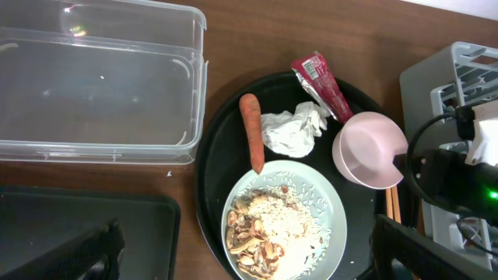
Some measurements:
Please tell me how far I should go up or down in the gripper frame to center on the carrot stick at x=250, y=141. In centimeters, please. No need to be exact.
The gripper should go 9 cm down.

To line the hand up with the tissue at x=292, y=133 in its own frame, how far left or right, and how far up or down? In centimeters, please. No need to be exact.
Shift 6 cm right and 9 cm down.

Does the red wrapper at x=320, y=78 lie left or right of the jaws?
Should be right.

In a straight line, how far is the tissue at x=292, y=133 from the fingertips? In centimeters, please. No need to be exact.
I'd put it at 30 cm.

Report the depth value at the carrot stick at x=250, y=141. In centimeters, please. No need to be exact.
Estimated at 37 cm.

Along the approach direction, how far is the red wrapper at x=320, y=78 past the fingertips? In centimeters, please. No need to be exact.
Approx. 35 cm.

